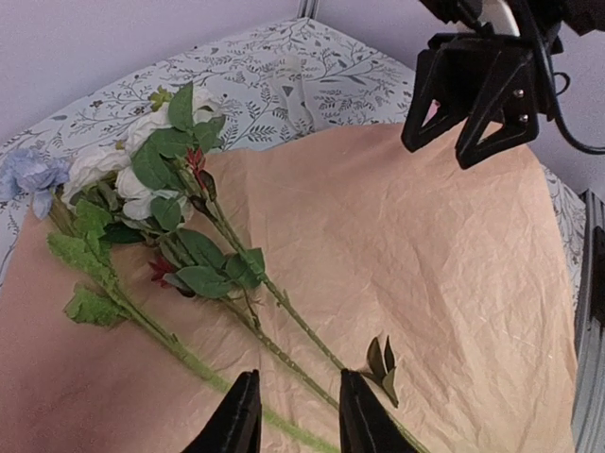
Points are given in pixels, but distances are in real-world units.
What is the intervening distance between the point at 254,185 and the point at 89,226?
163 millimetres

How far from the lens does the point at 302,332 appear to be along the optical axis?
9.63 inches

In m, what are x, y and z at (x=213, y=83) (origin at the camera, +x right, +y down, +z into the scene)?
(-0.124, -0.198, 0.421)

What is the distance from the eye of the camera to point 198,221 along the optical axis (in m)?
0.288

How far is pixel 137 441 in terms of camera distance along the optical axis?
0.573 feet

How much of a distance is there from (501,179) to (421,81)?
11.4 centimetres

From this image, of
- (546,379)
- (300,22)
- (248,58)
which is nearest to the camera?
(546,379)

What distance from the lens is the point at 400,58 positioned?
591 mm

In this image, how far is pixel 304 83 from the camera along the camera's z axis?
451mm

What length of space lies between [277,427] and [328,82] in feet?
1.487

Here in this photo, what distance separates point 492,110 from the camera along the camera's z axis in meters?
0.162

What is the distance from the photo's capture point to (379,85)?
0.490 metres

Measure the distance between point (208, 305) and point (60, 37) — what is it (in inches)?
15.66

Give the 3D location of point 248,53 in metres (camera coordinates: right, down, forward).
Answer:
(-0.087, -0.284, 0.487)

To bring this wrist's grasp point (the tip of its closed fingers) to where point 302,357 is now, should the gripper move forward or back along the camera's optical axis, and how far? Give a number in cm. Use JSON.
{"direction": "forward", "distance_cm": 14.0}

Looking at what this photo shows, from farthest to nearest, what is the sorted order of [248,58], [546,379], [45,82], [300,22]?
[300,22]
[248,58]
[45,82]
[546,379]

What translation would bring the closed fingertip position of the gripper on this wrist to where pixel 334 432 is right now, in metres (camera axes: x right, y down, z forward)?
(0.025, 0.104, 0.109)

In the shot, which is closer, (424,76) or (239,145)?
(424,76)

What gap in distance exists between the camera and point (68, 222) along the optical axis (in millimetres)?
230

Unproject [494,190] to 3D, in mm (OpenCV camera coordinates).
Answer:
(166, -27, 239)

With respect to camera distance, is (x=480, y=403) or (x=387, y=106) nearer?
(x=480, y=403)

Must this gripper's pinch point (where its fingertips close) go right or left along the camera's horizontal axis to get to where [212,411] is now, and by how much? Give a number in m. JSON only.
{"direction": "left", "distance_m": 0.064}

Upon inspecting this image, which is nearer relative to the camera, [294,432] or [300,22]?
[294,432]

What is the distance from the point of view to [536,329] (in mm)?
204

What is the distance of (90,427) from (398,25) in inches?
29.83

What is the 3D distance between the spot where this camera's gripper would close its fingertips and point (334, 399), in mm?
150

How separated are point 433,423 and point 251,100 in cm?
41.8
